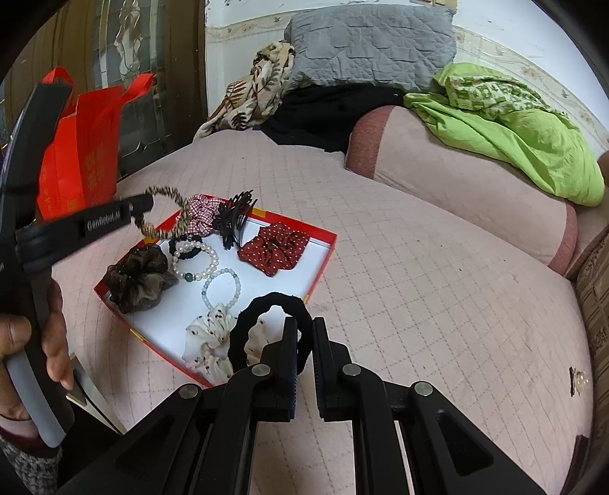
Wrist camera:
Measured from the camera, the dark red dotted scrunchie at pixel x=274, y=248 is 300 mm away.
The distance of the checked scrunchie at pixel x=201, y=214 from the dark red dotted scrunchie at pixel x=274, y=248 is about 141 mm.
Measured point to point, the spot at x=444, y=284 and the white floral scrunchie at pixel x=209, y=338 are 343 mm apart.
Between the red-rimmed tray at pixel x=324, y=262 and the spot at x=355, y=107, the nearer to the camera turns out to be the red-rimmed tray at pixel x=324, y=262.
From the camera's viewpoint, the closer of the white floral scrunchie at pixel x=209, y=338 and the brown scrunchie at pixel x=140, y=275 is the white floral scrunchie.
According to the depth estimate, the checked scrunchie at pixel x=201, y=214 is 341 mm from the camera.
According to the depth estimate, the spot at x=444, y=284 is 325 mm from the camera.
